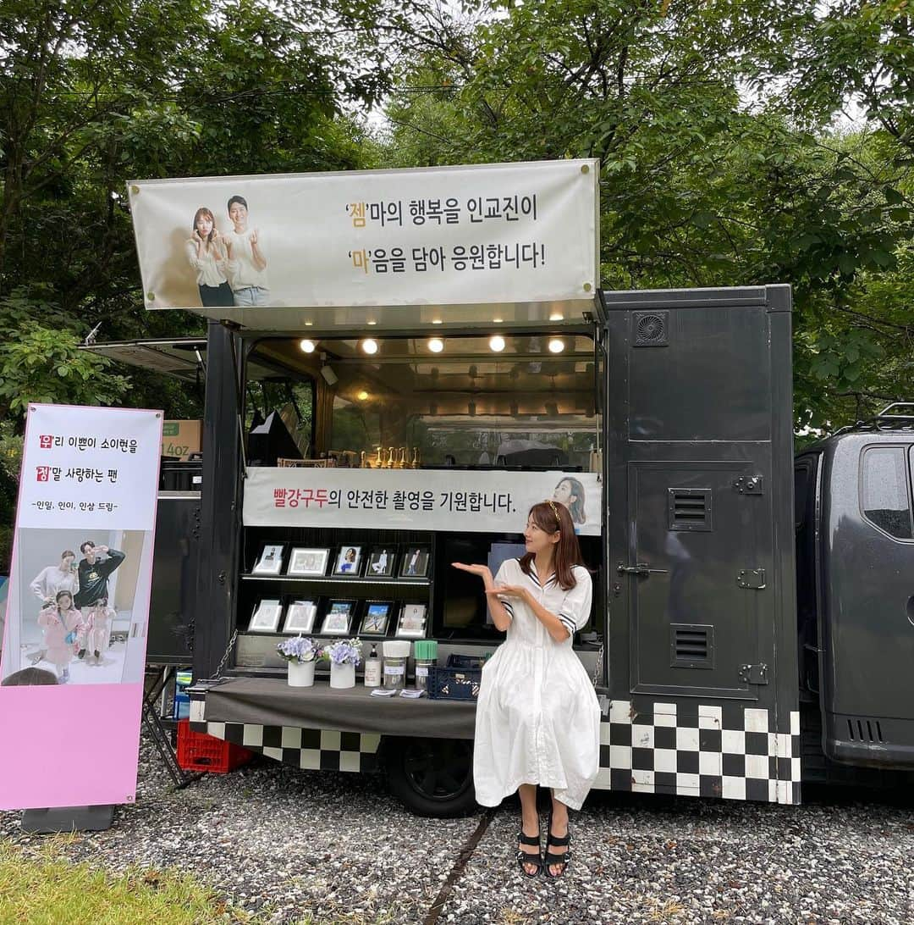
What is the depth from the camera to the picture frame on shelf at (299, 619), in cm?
437.9
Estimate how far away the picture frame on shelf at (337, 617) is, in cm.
439.1
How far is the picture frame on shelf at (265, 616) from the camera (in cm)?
434.0
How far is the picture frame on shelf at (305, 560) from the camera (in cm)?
442.6
